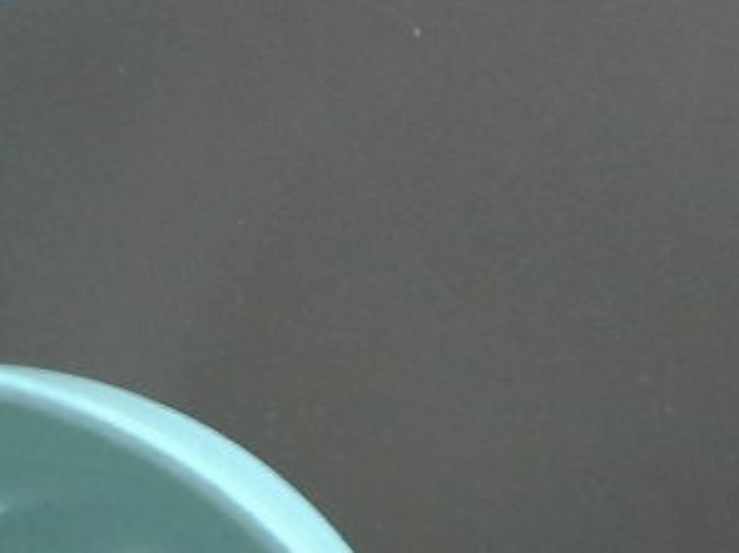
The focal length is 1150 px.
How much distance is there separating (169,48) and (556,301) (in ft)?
0.312

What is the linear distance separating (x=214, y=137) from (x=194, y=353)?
0.044 m

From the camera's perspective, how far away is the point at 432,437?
0.714 ft

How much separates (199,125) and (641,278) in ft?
0.305

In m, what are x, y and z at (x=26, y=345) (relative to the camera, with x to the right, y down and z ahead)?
(-0.072, 0.015, 0.241)

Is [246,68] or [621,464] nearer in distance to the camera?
[621,464]

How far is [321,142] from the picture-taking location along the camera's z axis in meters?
0.227

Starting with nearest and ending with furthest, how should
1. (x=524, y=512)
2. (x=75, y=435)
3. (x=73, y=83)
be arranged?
(x=75, y=435) < (x=524, y=512) < (x=73, y=83)

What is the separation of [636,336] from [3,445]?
0.112m

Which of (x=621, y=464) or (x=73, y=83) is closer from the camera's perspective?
(x=621, y=464)

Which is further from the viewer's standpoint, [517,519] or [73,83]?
[73,83]

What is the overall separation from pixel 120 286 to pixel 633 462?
0.353 ft

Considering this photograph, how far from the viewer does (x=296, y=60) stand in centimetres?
22.9

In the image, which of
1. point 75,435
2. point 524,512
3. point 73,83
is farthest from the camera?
point 73,83

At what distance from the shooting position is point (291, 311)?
0.742ft

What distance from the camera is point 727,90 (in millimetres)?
207

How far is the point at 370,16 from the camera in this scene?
225 mm

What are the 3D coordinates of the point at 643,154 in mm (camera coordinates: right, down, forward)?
(50, -22, 210)

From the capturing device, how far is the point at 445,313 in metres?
0.218

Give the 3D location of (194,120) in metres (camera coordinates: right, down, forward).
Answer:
(-0.036, -0.032, 0.234)

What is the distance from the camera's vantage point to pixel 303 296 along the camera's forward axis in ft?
0.740

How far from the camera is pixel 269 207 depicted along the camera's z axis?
229mm

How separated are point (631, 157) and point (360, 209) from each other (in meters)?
0.052
